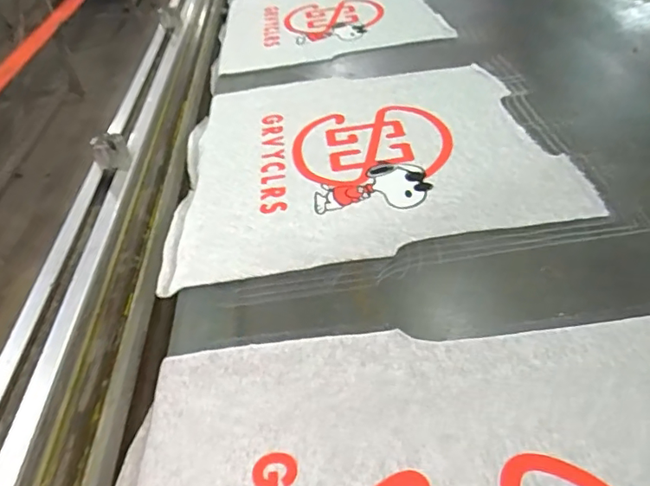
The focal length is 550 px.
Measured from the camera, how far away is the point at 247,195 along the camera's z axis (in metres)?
0.60

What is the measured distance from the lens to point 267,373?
0.41 m

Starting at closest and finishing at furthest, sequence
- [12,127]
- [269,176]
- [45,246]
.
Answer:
[269,176] < [45,246] < [12,127]

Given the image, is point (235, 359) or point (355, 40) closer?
point (235, 359)

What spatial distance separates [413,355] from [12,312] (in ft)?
5.38

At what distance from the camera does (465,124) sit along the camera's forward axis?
2.176ft

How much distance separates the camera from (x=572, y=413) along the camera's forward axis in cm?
35.8

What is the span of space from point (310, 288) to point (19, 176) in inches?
76.12

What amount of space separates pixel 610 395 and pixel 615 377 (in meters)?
0.02

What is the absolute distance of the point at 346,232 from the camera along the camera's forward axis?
20.87 inches

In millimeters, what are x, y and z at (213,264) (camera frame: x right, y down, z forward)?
(-104, 20, 516)

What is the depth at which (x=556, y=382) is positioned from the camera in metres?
0.38

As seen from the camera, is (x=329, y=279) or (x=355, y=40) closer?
(x=329, y=279)

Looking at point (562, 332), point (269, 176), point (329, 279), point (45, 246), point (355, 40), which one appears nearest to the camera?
point (562, 332)

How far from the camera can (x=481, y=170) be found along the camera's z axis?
59.2 cm

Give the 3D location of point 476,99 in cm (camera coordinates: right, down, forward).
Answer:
(19.5, -18.4, 71.1)

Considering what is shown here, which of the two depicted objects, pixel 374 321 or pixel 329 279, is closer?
pixel 374 321

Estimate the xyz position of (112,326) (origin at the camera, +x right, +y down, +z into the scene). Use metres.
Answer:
(-0.182, 0.072, 0.475)

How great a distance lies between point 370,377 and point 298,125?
0.39 meters

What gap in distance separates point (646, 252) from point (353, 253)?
24.4 centimetres

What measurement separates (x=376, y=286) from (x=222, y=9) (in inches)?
34.08

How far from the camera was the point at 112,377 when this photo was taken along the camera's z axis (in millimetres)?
430

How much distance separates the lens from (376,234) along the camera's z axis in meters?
0.52
